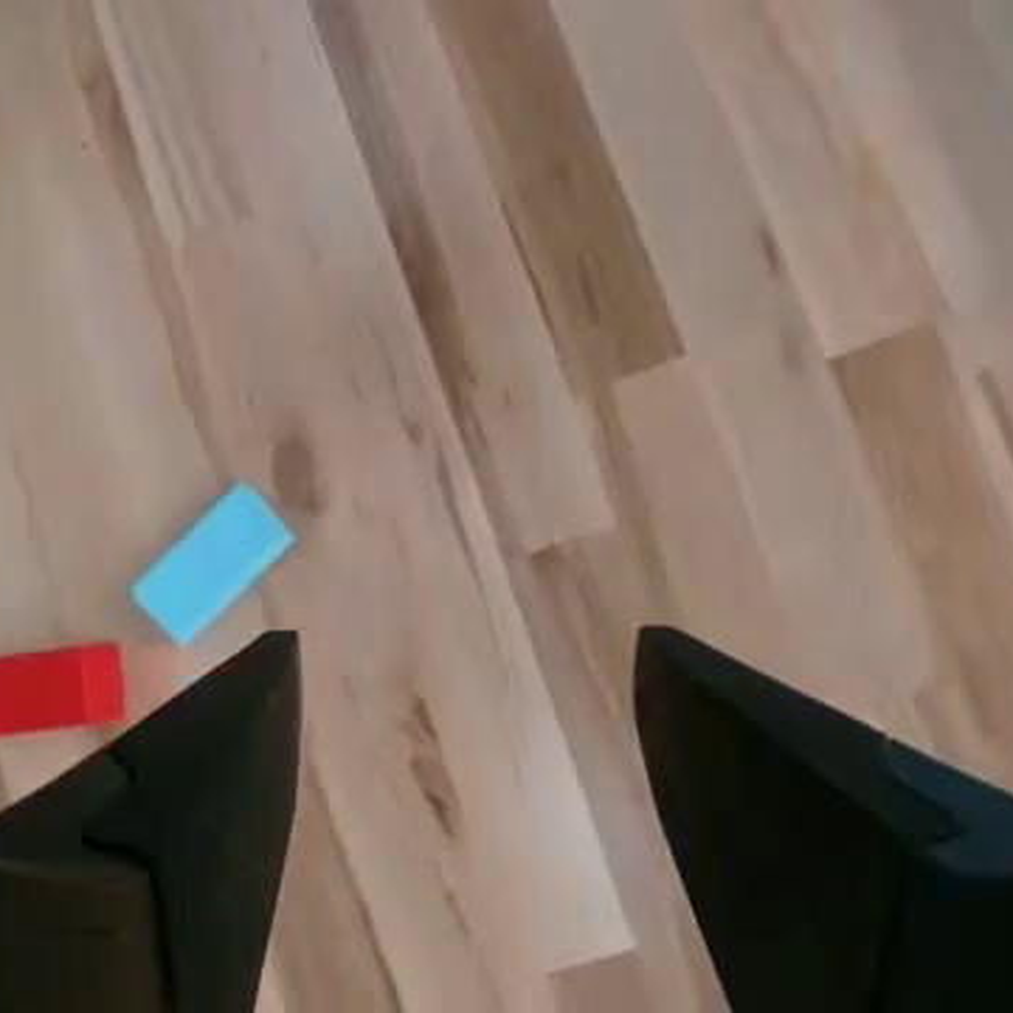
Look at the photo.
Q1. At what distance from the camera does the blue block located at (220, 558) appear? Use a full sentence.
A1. The depth of the blue block located at (220, 558) is 347 mm.

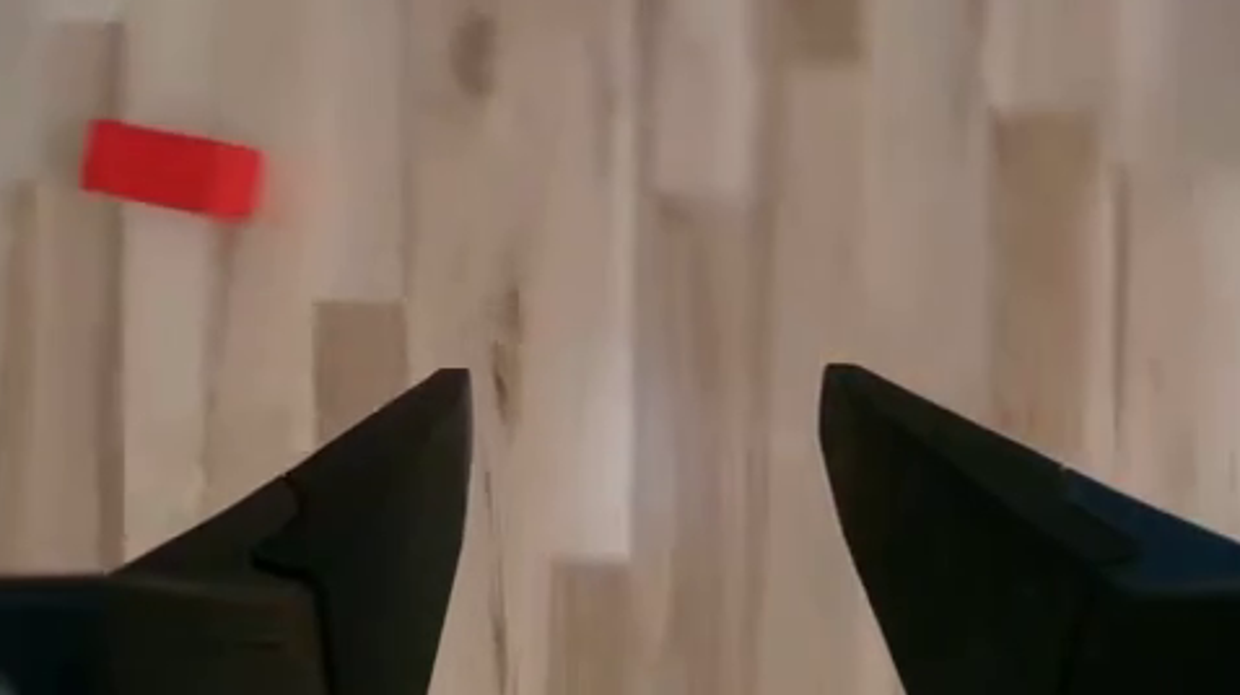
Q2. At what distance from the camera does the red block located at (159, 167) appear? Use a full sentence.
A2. The depth of the red block located at (159, 167) is 329 mm.

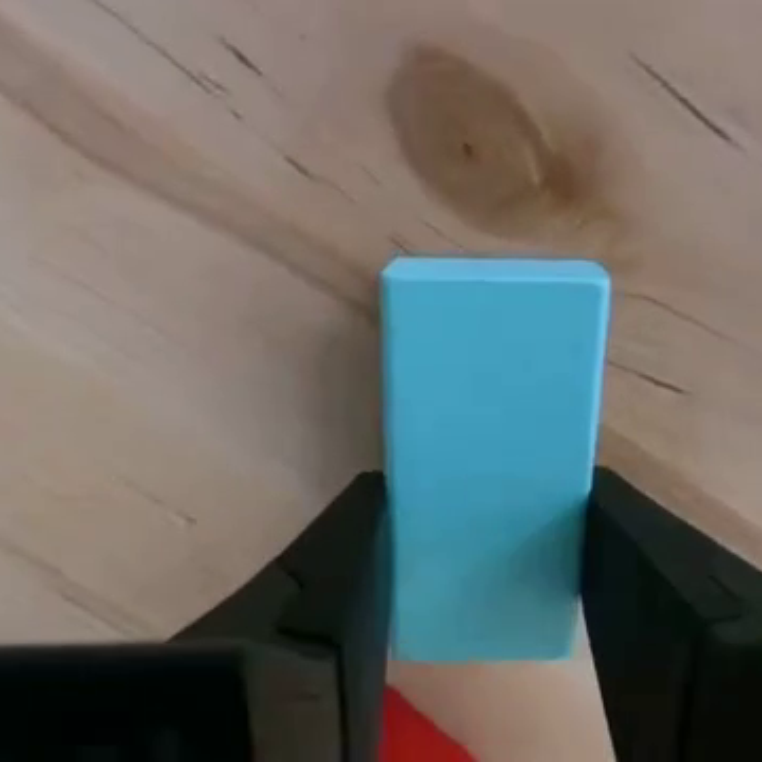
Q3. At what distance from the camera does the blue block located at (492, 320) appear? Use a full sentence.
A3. The depth of the blue block located at (492, 320) is 88 mm.

